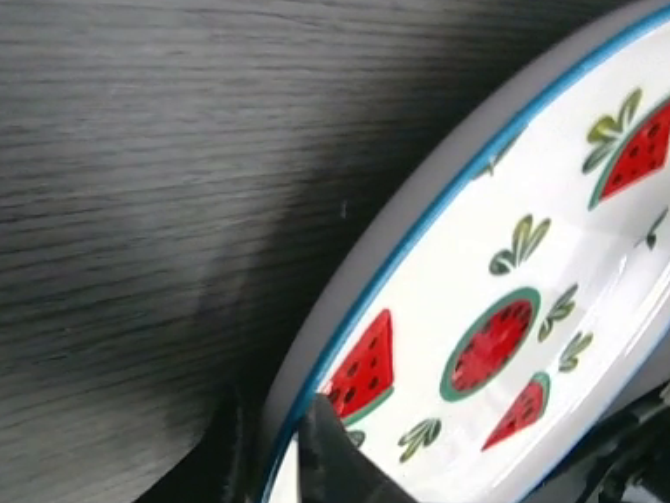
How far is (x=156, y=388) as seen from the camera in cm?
13.0

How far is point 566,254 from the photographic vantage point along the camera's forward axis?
20.4cm

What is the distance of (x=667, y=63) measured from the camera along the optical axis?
165 millimetres

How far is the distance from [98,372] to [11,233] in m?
0.04

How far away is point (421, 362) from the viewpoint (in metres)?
0.18

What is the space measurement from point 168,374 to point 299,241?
37mm

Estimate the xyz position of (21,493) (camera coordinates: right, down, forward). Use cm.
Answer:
(-5.8, 4.5, 12.0)

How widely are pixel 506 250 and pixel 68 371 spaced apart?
11.2 centimetres

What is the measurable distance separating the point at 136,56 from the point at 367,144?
0.175ft

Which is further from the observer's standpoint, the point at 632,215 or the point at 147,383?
the point at 632,215

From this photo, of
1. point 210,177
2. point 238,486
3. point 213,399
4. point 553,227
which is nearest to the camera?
point 238,486

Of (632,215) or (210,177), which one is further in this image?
(632,215)

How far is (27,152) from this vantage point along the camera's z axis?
88 mm

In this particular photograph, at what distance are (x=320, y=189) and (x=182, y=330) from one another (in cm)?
3.7

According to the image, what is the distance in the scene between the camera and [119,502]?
14.1cm

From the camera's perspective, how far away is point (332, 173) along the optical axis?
13.2 cm

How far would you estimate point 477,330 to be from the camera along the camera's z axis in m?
0.20

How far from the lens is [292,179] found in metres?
0.12

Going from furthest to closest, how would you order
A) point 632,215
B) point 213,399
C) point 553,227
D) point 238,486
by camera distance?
point 632,215, point 553,227, point 213,399, point 238,486

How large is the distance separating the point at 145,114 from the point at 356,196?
5.4cm

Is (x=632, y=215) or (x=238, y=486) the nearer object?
(x=238, y=486)

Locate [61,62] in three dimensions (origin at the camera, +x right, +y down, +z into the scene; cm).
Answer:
(-3.4, -2.3, 8.5)

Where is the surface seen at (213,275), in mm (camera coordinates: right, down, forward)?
(-22, 4, 124)
